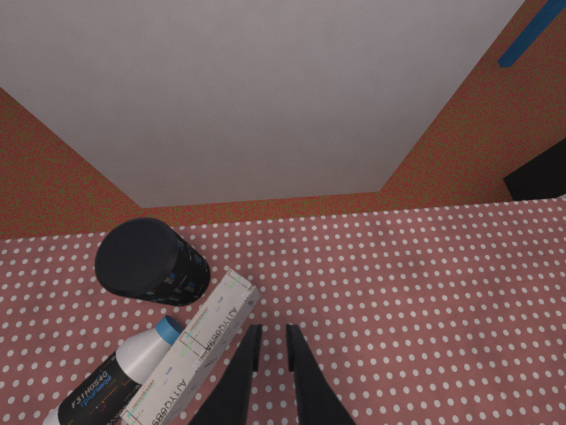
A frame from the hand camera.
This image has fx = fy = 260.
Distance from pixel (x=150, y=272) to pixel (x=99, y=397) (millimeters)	134 mm
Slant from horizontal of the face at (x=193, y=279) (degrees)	90°
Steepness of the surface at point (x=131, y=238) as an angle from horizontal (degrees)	0°
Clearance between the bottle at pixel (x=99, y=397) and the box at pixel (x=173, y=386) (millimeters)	8 mm
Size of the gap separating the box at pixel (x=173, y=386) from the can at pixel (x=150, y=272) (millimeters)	29 mm
